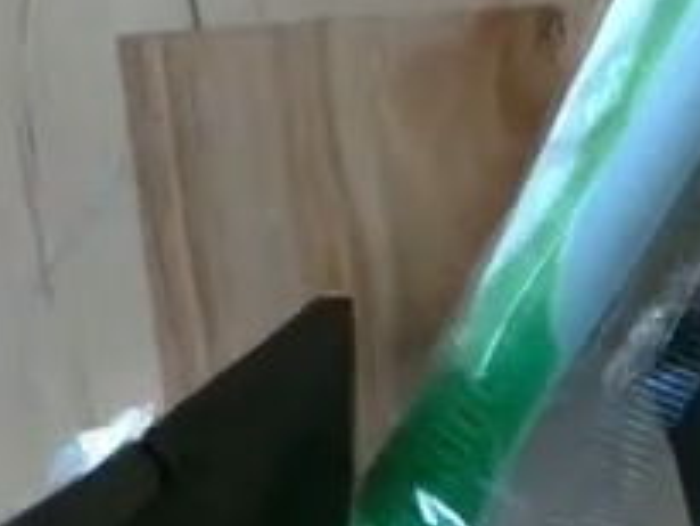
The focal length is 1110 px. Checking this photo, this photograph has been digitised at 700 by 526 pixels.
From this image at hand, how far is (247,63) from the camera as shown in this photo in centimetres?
8.5

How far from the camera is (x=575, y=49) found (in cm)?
7.9

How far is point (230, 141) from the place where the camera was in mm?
87

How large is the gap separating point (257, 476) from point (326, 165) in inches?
1.02

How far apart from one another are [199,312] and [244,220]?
0.01m

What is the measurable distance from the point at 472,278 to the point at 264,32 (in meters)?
0.03

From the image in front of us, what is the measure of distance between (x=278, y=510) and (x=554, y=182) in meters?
0.03

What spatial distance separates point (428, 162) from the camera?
8.4 cm

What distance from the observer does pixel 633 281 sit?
0.08 metres

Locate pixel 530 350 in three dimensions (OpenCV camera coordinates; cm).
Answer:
(1.4, 0.6, 8.3)

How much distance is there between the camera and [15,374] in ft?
0.34

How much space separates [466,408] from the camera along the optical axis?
3.39 inches

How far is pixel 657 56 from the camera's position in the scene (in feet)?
0.25

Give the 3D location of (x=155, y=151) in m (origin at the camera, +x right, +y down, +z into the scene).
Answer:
(-0.016, -0.009, 0.090)

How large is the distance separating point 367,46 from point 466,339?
0.02 metres

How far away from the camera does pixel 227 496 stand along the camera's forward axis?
69 mm

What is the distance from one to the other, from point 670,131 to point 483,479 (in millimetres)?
30

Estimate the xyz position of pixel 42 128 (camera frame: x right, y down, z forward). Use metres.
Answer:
(-0.026, -0.011, 0.094)
